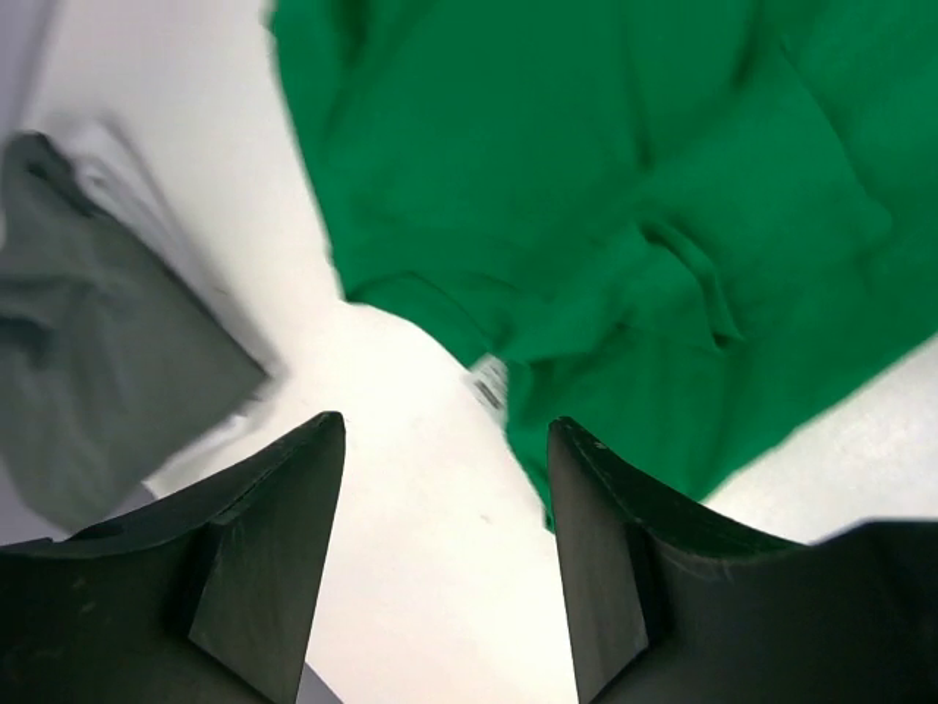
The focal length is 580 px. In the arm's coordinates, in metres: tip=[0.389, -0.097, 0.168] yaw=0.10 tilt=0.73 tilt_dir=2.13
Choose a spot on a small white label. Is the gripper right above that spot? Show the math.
Small white label: pixel (487, 377)
Spot straight below the gripper: (544, 342)
Offset right in the picture ≈ -0.034 m
Offset up in the picture ≈ -0.026 m
Picture right, in the arm's axes = (cos(yaw), sin(yaw)) = (cos(0.10), sin(0.10)) = (0.995, 0.100)
Picture up, in the arm's axes = (-sin(yaw), cos(yaw)) = (-0.100, 0.995)
Move = offset right × picture right + offset up × picture up = -0.034 × (0.995, 0.100) + (-0.026) × (-0.100, 0.995) = (-0.031, -0.029) m
Target = tip + move = (0.389, -0.097) + (-0.031, -0.029) = (0.358, -0.126) m
Length of the move = √((-0.031)² + (-0.029)²) = 0.042 m
Lined up (within 0.02 m)? 0.042 ≥ 0.02, so no
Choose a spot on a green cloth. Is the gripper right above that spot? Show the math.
Green cloth: pixel (666, 204)
Spot straight below the gripper: (544, 342)
Offset right in the picture ≈ 0.045 m
Offset up in the picture ≈ 0.058 m
Picture right, in the arm's axes = (cos(yaw), sin(yaw)) = (cos(0.10), sin(0.10)) = (0.995, 0.100)
Picture up, in the arm's axes = (-sin(yaw), cos(yaw)) = (-0.100, 0.995)
Move = offset right × picture right + offset up × picture up = 0.045 × (0.995, 0.100) + 0.058 × (-0.100, 0.995) = (0.039, 0.062) m
Target = tip + move = (0.389, -0.097) + (0.039, 0.062) = (0.428, -0.035) m
Length of the move = √(0.039² + 0.062²) = 0.073 m
Lined up (within 0.02 m)? 0.073 ≥ 0.02, so no
